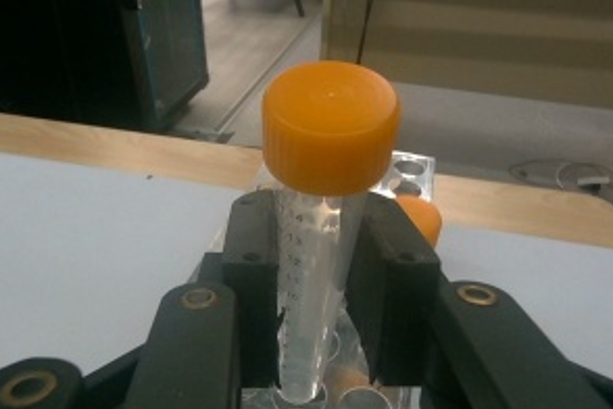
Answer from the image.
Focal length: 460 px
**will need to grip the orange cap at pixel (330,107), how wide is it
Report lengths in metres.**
Around 0.018 m, I'd say.

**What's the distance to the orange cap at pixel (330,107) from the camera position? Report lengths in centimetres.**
Roughly 5.9 cm.

